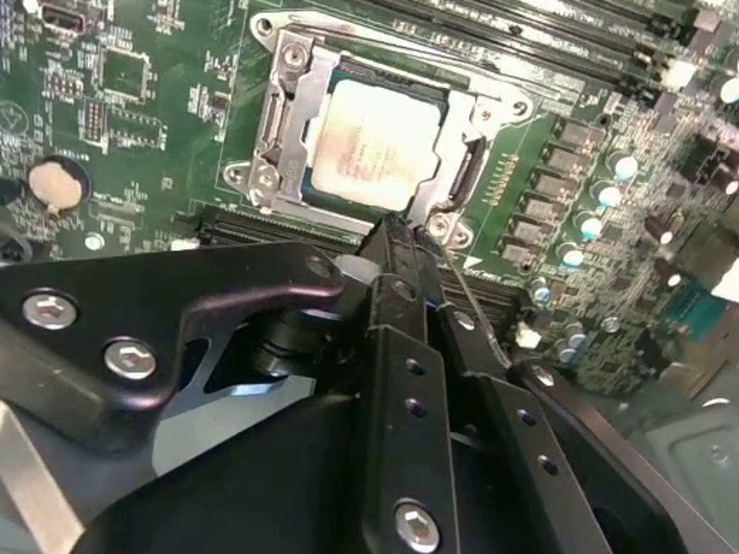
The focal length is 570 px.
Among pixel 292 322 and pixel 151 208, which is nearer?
pixel 292 322

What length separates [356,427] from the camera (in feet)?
0.260

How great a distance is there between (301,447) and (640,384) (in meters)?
0.245

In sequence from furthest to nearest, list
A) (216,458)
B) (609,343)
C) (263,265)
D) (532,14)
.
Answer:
(609,343), (532,14), (263,265), (216,458)

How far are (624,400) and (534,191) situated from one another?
0.419 ft

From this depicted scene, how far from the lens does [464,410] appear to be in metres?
0.101

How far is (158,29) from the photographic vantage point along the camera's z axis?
0.623 ft

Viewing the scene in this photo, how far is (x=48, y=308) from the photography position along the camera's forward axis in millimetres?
69

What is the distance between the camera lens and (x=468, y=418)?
0.324ft

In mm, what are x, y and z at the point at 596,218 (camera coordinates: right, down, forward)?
(88, -23, 220)

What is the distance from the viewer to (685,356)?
0.244 m

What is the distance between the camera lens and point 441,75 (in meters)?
0.197

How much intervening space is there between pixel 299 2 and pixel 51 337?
155mm

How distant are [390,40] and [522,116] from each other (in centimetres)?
5.5

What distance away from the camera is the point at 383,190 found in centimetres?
21.4

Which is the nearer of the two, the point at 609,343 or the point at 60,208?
the point at 60,208

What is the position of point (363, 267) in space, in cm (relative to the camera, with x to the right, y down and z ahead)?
(-0.1, -0.2, 13.3)
